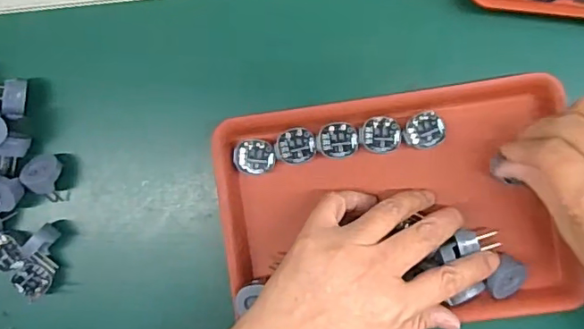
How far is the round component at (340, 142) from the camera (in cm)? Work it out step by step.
Edges: (317, 140), (357, 140)
Physical span: about 2.8 cm
Span in the image = 357 - 317 = 40 px
Focal length: about 530 px
Distance = focal length * physical span / span in the image = 530 * 2.8 / 40 = 37.1 cm
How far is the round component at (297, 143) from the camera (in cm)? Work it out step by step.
Edges: (274, 145), (315, 145)
Physical span: about 2.9 cm
Span in the image = 315 - 274 = 41 px
Distance = focal length * physical span / span in the image = 530 * 2.9 / 41 = 37.5 cm
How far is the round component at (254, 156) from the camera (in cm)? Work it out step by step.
Edges: (232, 157), (275, 157)
Physical span: about 3.0 cm
Span in the image = 275 - 232 = 43 px
Distance = focal length * physical span / span in the image = 530 * 3.0 / 43 = 37.0 cm
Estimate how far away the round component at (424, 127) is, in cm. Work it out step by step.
Edges: (403, 130), (446, 130)
Physical span: about 3.0 cm
Span in the image = 446 - 403 = 43 px
Distance = focal length * physical span / span in the image = 530 * 3.0 / 43 = 37.0 cm
